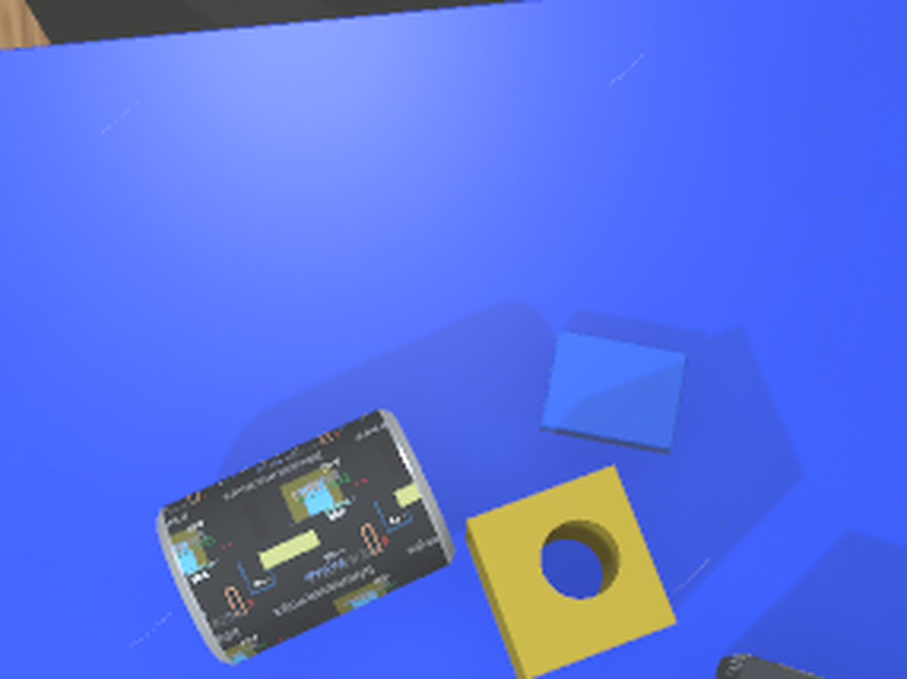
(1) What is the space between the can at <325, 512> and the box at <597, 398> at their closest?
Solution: 0.06 m
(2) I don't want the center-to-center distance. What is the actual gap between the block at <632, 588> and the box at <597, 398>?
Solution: 0.02 m
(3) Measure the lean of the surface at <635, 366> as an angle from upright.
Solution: 90 deg
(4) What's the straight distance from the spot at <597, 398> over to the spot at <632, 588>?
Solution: 0.11 m
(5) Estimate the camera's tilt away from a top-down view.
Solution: 14 deg
